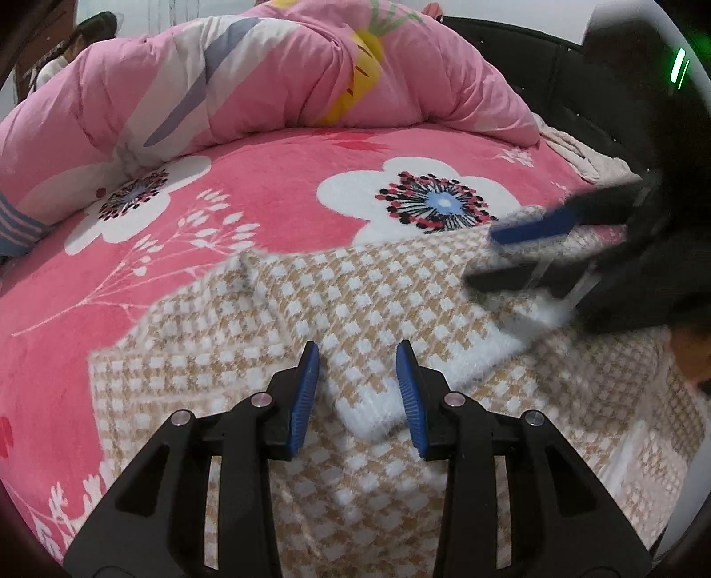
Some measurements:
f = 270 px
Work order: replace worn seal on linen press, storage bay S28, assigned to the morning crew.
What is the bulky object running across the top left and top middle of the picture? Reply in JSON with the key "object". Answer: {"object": "bunched-up pink quilt"}
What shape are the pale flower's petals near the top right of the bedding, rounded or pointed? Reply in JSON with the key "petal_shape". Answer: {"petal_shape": "rounded"}
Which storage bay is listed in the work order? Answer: The storage bay listed is S28.
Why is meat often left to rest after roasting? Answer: To help it keep its juices
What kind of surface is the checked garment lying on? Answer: A bed with floral bedding
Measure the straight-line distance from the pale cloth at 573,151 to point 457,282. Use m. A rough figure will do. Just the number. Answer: 0.68
